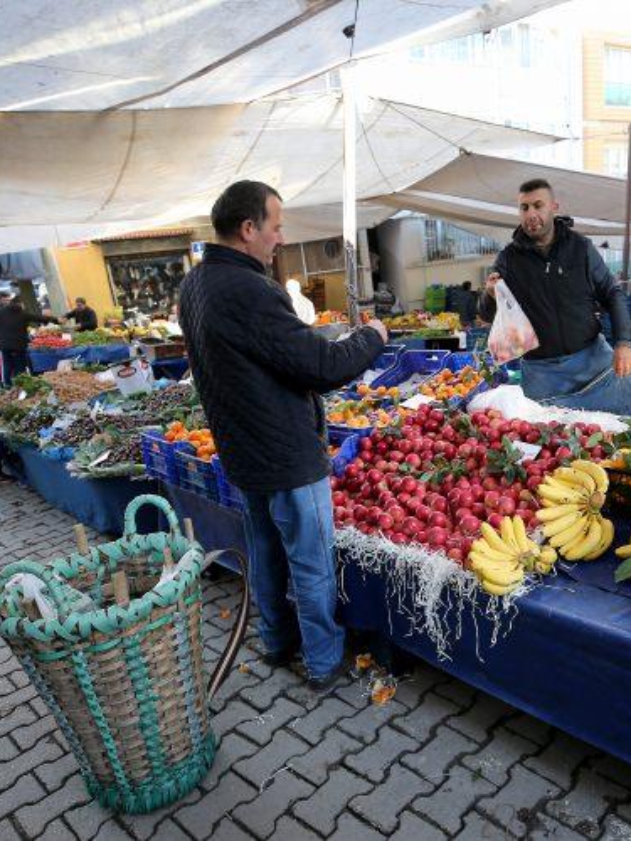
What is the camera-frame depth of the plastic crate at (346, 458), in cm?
361.6
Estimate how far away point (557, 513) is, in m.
2.645
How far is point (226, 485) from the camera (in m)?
3.641
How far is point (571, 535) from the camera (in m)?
2.572
